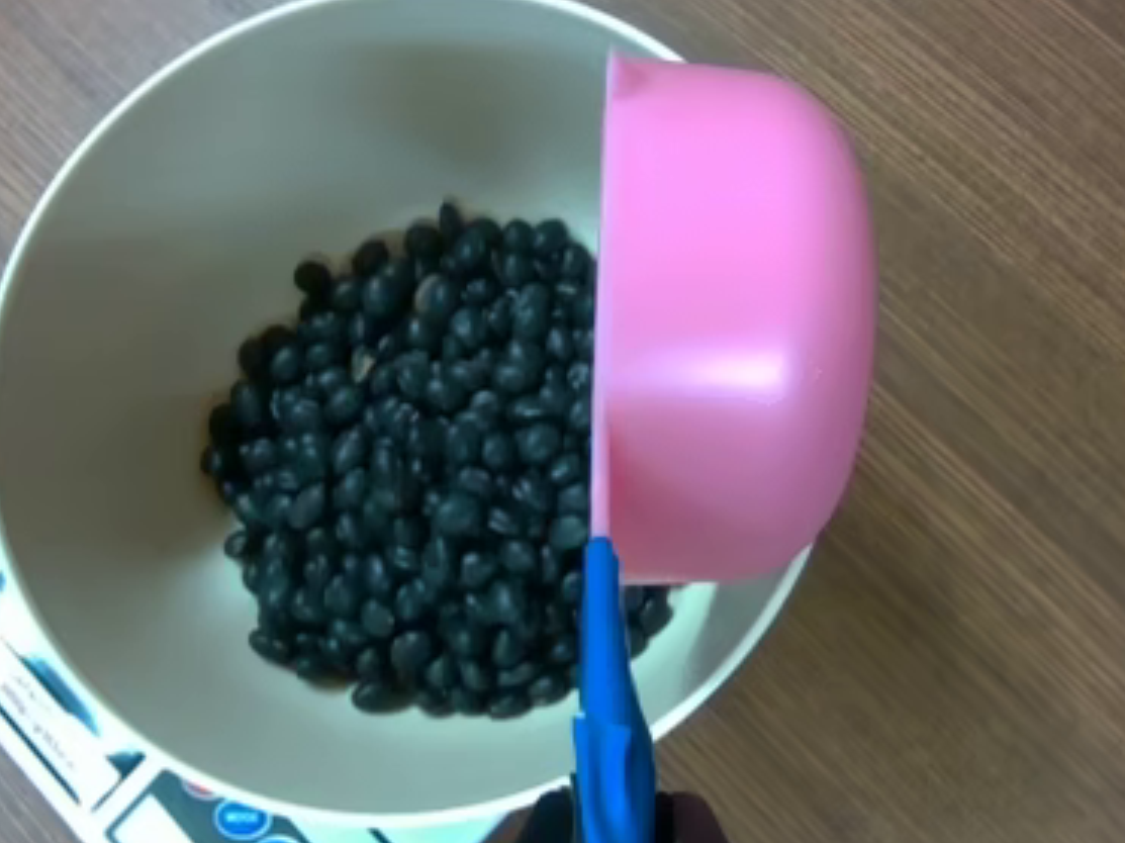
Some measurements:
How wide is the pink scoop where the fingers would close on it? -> 3.6 cm
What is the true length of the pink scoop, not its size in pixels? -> 7.1 cm
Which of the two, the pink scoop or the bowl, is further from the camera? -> the bowl
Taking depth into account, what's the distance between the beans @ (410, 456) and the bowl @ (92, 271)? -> 7.7 cm
